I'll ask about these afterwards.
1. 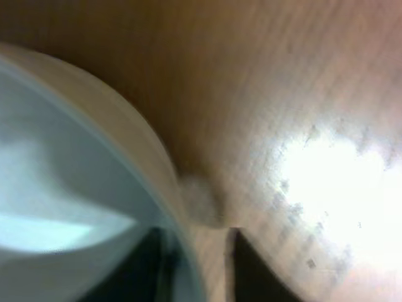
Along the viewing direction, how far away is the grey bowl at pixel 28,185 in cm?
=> 9.3 cm.
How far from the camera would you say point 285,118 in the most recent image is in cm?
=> 8.7 cm.
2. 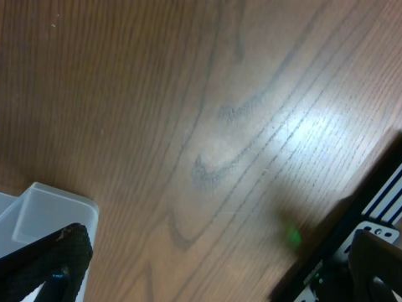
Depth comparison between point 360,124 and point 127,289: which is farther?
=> Point 127,289.
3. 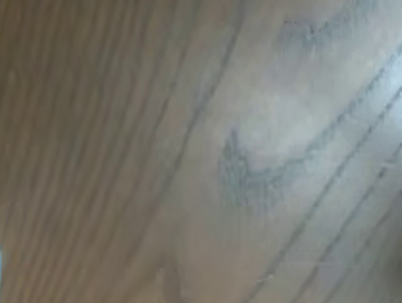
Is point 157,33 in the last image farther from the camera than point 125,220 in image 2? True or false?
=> False.
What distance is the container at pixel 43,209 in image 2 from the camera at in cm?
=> 28.7 cm.
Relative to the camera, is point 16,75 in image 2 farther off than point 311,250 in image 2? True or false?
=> False.
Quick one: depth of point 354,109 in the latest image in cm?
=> 27.2 cm.
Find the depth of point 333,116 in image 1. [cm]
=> 8.6 cm.
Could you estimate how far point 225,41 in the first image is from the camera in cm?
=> 7.8 cm.
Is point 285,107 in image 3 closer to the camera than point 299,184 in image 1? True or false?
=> False.
